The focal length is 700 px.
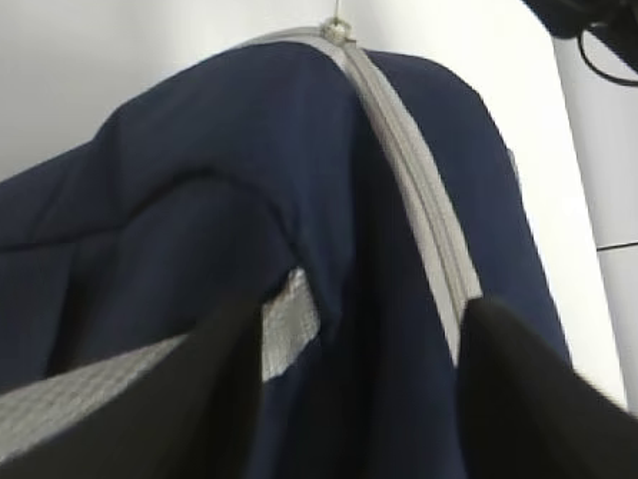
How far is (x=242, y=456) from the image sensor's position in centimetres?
10.8

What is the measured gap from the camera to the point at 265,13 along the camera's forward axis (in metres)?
0.407

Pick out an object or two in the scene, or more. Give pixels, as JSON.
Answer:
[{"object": "bag", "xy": [186, 193]}]

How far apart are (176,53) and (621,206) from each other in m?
0.601

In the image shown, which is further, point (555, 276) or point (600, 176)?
point (600, 176)

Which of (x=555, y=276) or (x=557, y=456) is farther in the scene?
(x=555, y=276)

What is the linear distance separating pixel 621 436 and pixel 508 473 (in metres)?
0.021

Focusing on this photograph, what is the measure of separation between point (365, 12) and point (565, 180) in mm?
253

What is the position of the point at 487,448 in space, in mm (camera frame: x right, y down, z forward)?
(24, 30, 103)

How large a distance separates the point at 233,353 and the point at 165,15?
0.301m

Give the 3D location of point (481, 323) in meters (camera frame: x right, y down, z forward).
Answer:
(0.024, 0.013, 0.106)

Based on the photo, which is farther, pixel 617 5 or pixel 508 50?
pixel 508 50

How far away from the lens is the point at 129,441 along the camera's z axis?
0.243 feet

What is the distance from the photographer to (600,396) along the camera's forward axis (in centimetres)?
8.6

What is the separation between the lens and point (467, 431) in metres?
0.114

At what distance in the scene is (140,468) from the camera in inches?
2.69

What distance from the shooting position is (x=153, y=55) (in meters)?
0.350

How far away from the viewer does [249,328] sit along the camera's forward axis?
106 mm
